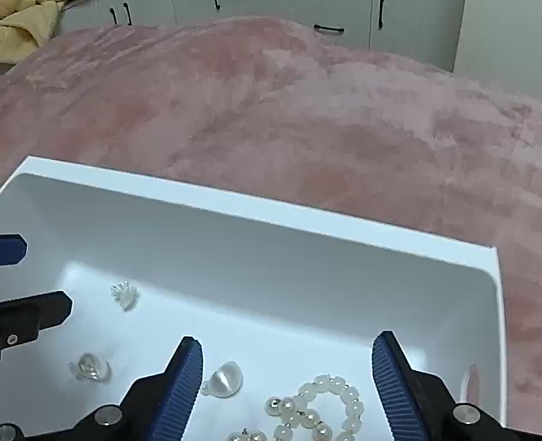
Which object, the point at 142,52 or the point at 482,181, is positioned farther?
the point at 142,52

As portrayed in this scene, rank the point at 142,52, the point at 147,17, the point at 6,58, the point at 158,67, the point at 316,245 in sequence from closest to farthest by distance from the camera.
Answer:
the point at 316,245, the point at 158,67, the point at 142,52, the point at 6,58, the point at 147,17

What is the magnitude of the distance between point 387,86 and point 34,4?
1467mm

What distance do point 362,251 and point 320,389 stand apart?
3.90 inches

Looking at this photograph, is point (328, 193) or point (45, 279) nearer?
point (45, 279)

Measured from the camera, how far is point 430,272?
0.168 metres

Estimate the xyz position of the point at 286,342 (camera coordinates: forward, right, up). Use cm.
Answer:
(23.4, 1.0, -7.9)

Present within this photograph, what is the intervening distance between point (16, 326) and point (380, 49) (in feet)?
4.835

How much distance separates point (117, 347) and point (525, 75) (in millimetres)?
1089

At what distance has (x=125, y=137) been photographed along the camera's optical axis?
35.0 centimetres

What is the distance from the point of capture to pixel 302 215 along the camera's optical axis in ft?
0.574

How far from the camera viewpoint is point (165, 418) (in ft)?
0.257

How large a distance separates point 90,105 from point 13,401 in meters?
0.311

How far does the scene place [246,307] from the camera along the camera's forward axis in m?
0.238

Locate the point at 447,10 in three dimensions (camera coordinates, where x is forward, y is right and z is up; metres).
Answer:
(1.048, 0.598, 0.744)

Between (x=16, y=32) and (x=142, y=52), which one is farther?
(x=16, y=32)

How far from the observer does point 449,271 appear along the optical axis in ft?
0.538

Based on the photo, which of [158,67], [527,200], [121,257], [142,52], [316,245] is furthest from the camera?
[142,52]

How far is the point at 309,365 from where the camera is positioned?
0.733ft

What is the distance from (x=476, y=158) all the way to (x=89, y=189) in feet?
1.142

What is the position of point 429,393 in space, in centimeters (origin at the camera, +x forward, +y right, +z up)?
(8.0, 3.9, -4.3)

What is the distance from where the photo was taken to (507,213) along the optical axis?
289mm

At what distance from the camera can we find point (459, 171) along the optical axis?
32.8 cm
